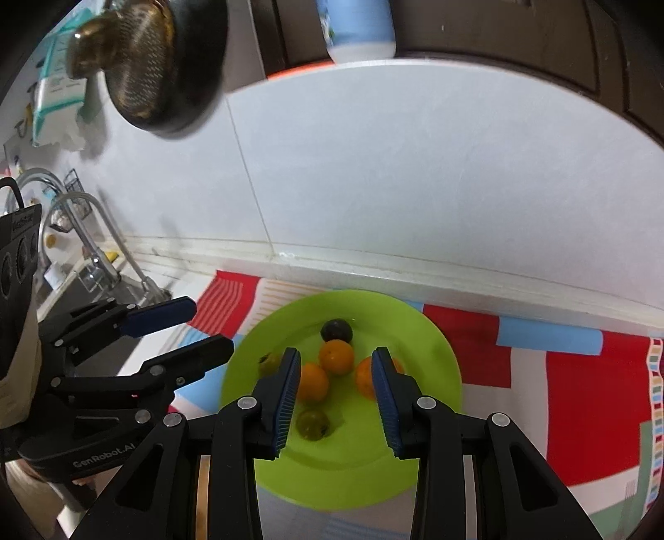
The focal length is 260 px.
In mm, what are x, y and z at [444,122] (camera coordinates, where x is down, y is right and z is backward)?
(-121, 81, -149)

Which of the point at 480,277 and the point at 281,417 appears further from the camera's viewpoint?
the point at 480,277

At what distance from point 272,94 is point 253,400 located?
0.747 ft

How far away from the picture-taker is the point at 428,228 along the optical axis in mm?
220

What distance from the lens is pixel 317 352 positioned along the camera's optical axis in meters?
0.25

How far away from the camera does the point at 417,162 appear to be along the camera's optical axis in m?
0.18

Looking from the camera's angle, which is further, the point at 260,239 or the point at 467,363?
the point at 260,239

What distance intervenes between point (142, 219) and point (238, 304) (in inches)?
12.09

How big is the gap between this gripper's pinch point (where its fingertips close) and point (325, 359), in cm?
9.2

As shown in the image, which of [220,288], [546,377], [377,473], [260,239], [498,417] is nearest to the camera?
[498,417]

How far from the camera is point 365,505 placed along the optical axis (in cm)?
13.3

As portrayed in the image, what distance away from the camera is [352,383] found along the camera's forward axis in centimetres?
22.3

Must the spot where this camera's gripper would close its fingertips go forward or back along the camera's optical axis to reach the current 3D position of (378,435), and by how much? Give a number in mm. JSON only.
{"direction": "forward", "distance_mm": 56}

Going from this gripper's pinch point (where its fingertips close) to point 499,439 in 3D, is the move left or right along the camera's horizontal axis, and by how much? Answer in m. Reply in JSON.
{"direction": "right", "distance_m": 0.046}

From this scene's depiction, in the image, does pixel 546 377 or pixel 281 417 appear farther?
pixel 546 377

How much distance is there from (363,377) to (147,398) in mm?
163

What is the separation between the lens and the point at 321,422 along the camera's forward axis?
0.18 m

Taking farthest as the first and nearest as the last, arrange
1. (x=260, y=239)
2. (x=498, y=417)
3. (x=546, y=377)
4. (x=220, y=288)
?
(x=220, y=288), (x=260, y=239), (x=546, y=377), (x=498, y=417)

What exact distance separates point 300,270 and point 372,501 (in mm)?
252

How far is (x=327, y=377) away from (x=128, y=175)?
46.2 cm

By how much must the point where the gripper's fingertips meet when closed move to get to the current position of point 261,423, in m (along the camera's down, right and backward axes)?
(0.007, -0.025, 0.059)

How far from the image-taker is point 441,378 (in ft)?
0.66

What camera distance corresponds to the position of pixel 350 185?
219 mm

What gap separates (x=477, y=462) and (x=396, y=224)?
0.682 feet

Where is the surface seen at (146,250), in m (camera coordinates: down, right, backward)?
(-0.077, -0.408, -0.438)

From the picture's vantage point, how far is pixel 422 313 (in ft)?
0.82

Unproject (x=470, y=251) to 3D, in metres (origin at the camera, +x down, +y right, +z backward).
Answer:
(-0.033, 0.129, -0.219)
